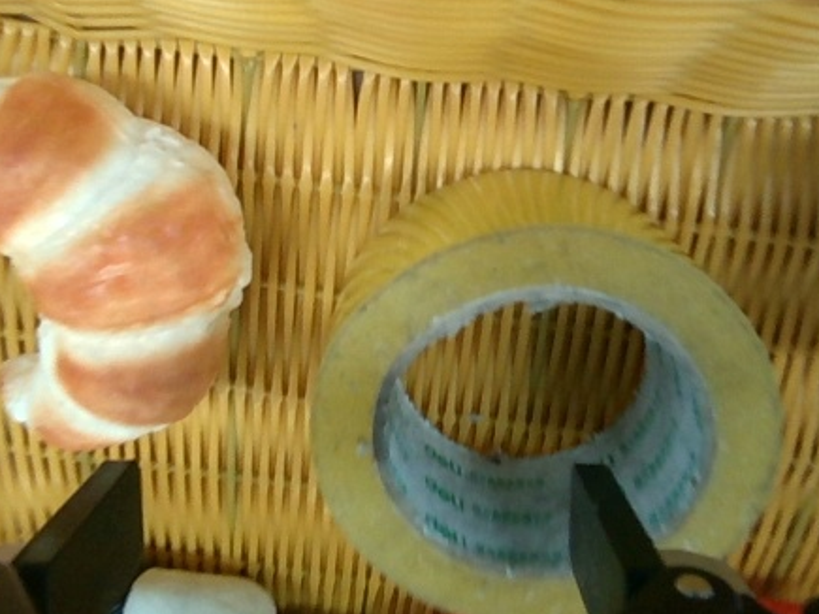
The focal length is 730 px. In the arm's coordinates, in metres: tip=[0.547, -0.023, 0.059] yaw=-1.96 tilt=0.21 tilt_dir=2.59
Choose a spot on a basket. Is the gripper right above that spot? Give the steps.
Basket: pixel (368, 44)
Where the gripper would land: (361, 465)
Offset right in the picture ≈ 0.003 m
Offset up in the picture ≈ 0.098 m
Picture right, in the arm's axes = (cos(yaw), sin(yaw)) = (cos(-1.96), sin(-1.96)) = (-0.379, -0.925)
Picture up, in the arm's axes = (-sin(yaw), cos(yaw)) = (0.925, -0.379)
Move = offset right · picture right + offset up · picture up = 0.003 · (-0.379, -0.925) + 0.098 · (0.925, -0.379) = (0.090, -0.040) m
Target = tip + move = (0.547, -0.023) + (0.090, -0.040) = (0.637, -0.063) m
Length of the move = √(0.090² + (-0.040)²) = 0.098 m
Lined up (within 0.02 m)? 0.098 ≥ 0.02, so no
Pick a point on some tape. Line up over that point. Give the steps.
Tape: pixel (464, 524)
Where the gripper would land: (361, 465)
Offset right in the picture ≈ 0.026 m
Offset up in the picture ≈ -0.030 m
Picture right, in the arm's axes = (cos(yaw), sin(yaw)) = (cos(-1.96), sin(-1.96)) = (-0.379, -0.925)
Picture up, in the arm's axes = (-sin(yaw), cos(yaw)) = (0.925, -0.379)
Move = offset right · picture right + offset up · picture up = 0.026 · (-0.379, -0.925) + (-0.030) · (0.925, -0.379) = (-0.038, -0.013) m
Target = tip + move = (0.547, -0.023) + (-0.038, -0.013) = (0.509, -0.036) m
Length of the move = √((-0.038)² + (-0.013)²) = 0.040 m
Lined up already (within 0.02 m)? 0.040 ≥ 0.02, so no
